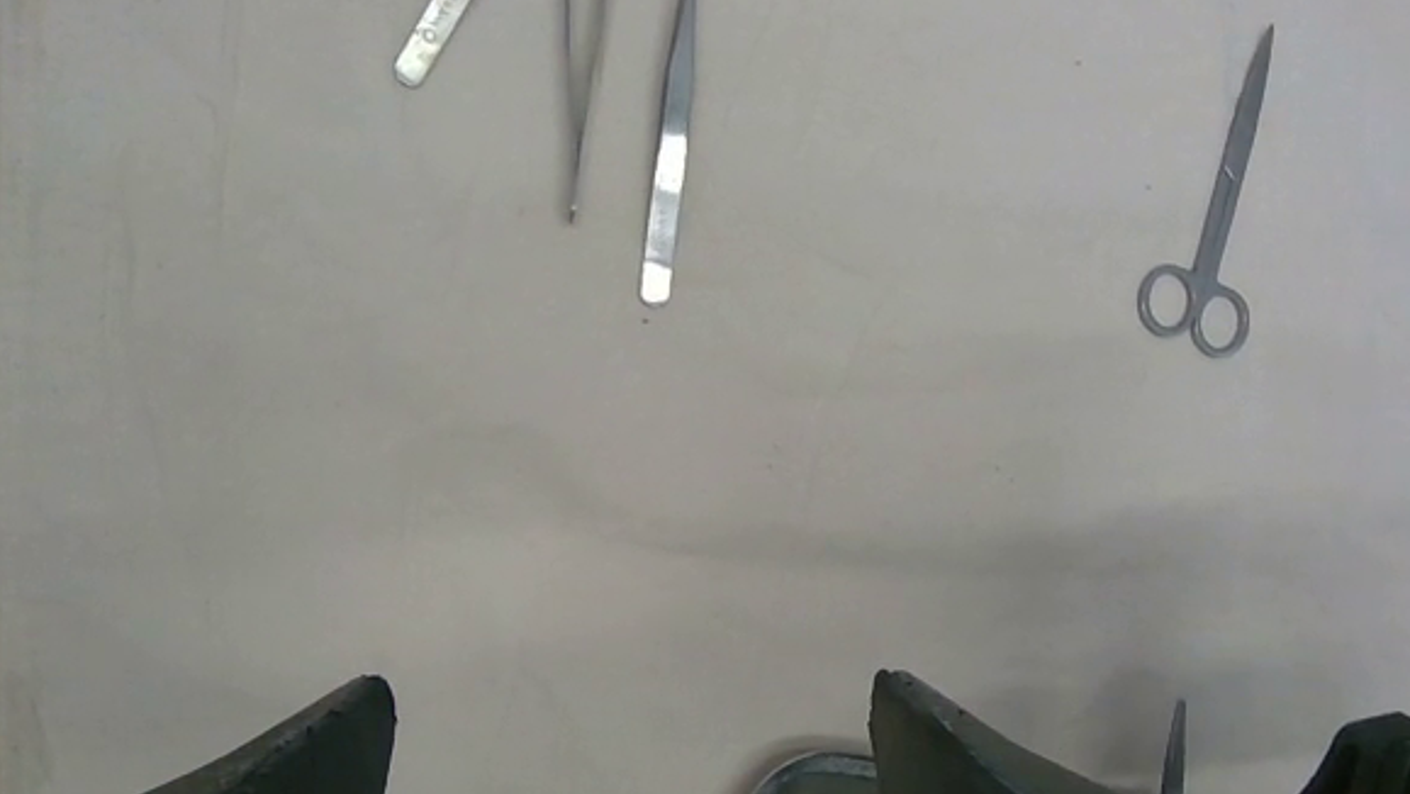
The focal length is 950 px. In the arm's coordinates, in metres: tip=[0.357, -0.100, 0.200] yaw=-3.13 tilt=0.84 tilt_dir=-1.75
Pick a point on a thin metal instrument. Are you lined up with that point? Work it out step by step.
Thin metal instrument: pixel (683, 47)
Spot straight below the gripper: (539, 586)
Offset right in the picture ≈ 0.048 m
Offset up in the picture ≈ 0.189 m
Picture right, in the arm's axes = (cos(yaw), sin(yaw)) = (cos(-3.13), sin(-3.13)) = (-1.000, -0.012)
Picture up, in the arm's axes = (-sin(yaw), cos(yaw)) = (0.012, -1.000)
Move = offset right × picture right + offset up × picture up = 0.048 × (-1.000, -0.012) + 0.189 × (0.012, -1.000) = (-0.046, -0.190) m
New position = tip + move = (0.357, -0.100) + (-0.046, -0.190) = (0.311, -0.290) m
Length of the move = √((-0.046)² + (-0.190)²) = 0.195 m
Lined up (within 0.02 m)? 0.195 ≥ 0.02, so no
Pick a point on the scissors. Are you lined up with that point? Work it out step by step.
Scissors: pixel (1201, 288)
Spot straight below the gripper: (539, 586)
Offset right in the picture ≈ 0.267 m
Offset up in the picture ≈ 0.119 m
Picture right, in the arm's axes = (cos(yaw), sin(yaw)) = (cos(-3.13), sin(-3.13)) = (-1.000, -0.012)
Picture up, in the arm's axes = (-sin(yaw), cos(yaw)) = (0.012, -1.000)
Move = offset right × picture right + offset up × picture up = 0.267 × (-1.000, -0.012) + 0.119 × (0.012, -1.000) = (-0.266, -0.122) m
New position = tip + move = (0.357, -0.100) + (-0.266, -0.122) = (0.091, -0.222) m
Length of the move = √((-0.266)² + (-0.122)²) = 0.293 m
Lined up (within 0.02 m)? 0.293 ≥ 0.02, so no
